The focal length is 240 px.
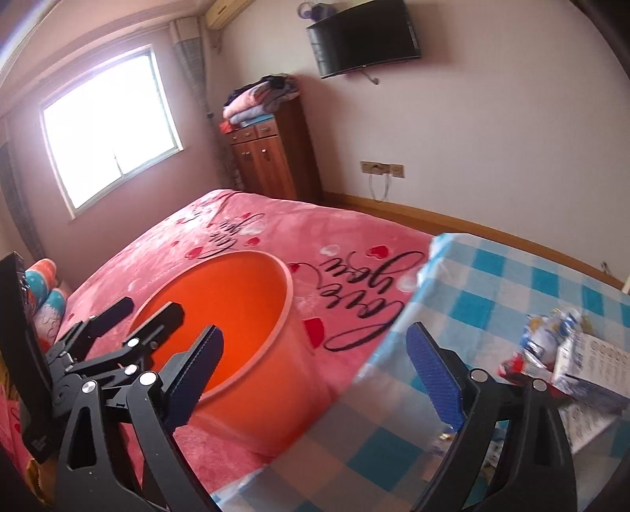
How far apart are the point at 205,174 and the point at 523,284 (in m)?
2.731

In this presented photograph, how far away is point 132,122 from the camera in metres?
1.634

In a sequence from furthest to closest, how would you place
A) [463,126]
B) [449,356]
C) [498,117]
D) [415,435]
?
1. [463,126]
2. [498,117]
3. [415,435]
4. [449,356]

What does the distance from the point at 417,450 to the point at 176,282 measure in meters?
0.344

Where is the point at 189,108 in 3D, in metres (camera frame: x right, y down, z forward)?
(-1.330, -1.592, 1.903)

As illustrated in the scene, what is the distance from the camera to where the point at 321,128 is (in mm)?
1701

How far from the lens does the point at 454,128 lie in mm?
1015

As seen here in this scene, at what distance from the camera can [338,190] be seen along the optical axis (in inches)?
78.93

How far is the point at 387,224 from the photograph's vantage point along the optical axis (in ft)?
2.202

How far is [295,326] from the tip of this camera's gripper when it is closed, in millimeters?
71

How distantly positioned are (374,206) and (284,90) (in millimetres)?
1131

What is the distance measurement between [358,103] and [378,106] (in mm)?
148

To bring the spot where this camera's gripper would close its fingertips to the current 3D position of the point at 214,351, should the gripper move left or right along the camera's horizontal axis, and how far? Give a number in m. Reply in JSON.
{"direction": "left", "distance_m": 0.048}

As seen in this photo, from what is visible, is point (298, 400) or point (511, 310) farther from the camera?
point (511, 310)

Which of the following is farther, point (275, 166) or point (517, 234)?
point (275, 166)

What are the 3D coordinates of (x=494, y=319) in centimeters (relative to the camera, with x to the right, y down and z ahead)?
(23.5, 7.8, 25.2)

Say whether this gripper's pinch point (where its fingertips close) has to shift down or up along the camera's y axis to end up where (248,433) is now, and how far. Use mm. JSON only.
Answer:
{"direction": "down", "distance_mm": 122}

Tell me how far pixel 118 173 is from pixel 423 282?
2742 millimetres

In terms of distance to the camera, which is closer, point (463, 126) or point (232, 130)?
point (463, 126)

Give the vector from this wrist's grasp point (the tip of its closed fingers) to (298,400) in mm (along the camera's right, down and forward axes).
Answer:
(-20, 103, 85)

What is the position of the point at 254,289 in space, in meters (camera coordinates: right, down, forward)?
(-0.080, 0.036, 0.301)

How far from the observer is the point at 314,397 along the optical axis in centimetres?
24.5

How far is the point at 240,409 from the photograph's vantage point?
0.492 feet

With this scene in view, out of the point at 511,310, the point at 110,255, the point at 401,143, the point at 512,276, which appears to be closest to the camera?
the point at 511,310

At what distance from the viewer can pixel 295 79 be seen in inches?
58.89

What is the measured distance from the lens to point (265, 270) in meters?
0.276

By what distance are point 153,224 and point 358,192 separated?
6.672ft
